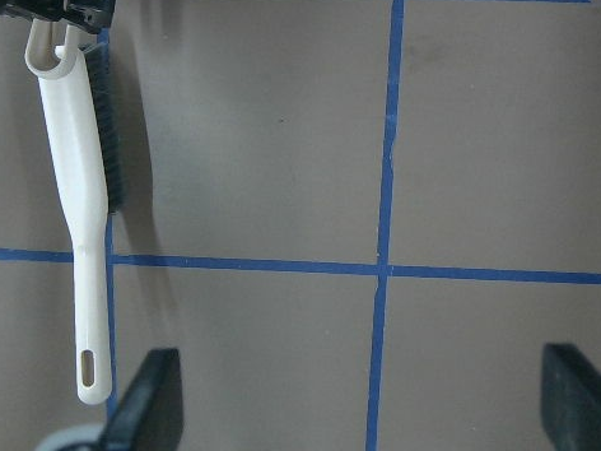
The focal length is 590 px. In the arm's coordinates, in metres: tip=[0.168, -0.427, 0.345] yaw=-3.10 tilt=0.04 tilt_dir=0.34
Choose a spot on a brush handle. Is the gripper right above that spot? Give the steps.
Brush handle: pixel (66, 94)
Where the gripper would land: (346, 170)
Gap right in the image ~ -0.212 m
Gap up in the image ~ 0.068 m
Image right, in the arm's axes = (cos(yaw), sin(yaw)) = (cos(-3.10), sin(-3.10)) = (-0.999, -0.042)
Image up, in the arm's axes = (-sin(yaw), cos(yaw)) = (0.042, -0.999)
Move = gap right * image right + gap up * image up = -0.212 * (-0.999, -0.042) + 0.068 * (0.042, -0.999) = (0.215, -0.059) m
New position = tip + move = (0.168, -0.427) + (0.215, -0.059) = (0.383, -0.486) m
Distance to move = sqrt(0.215**2 + (-0.059)**2) = 0.223 m
Lined up (within 0.02 m)? 0.223 >= 0.02, so no
